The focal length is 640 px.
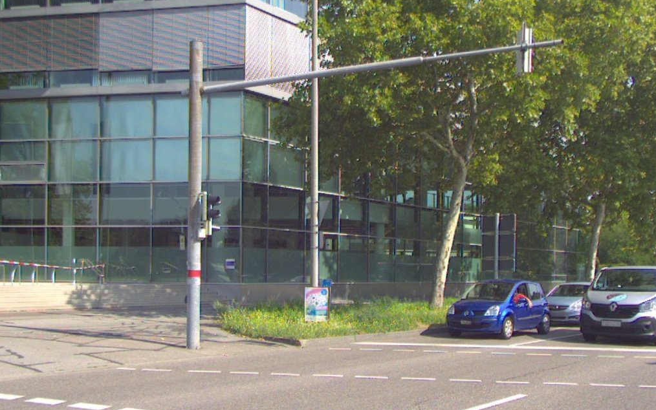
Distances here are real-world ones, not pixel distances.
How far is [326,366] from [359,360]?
101cm

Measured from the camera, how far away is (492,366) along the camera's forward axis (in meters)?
10.9

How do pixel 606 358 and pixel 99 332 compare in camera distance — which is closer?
pixel 606 358

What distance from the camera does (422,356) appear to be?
475 inches

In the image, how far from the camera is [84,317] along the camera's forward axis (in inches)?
673

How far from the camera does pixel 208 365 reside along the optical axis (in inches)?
408

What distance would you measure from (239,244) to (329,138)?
9.08 m

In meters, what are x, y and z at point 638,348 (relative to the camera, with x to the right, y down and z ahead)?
(6.54, 2.96, 14.05)

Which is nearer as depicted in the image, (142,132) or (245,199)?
(142,132)

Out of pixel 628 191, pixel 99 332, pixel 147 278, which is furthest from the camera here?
pixel 628 191

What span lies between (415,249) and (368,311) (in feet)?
74.7

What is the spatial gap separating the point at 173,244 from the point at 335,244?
78.2 ft

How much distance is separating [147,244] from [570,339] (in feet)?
62.2

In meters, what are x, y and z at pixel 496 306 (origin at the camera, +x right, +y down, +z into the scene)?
(4.40, 2.60, 17.14)

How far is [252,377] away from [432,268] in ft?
48.8

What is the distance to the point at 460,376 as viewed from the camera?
32.3 feet

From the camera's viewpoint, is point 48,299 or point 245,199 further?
point 245,199

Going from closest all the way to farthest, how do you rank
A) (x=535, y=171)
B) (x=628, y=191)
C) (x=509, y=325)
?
(x=509, y=325) → (x=535, y=171) → (x=628, y=191)

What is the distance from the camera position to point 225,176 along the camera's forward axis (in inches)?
1122

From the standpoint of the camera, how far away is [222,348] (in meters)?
12.8

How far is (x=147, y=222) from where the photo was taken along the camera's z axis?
2855 cm

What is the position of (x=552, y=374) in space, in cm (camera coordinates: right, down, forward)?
(351, 256, 1020)

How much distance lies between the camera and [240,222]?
28376 mm
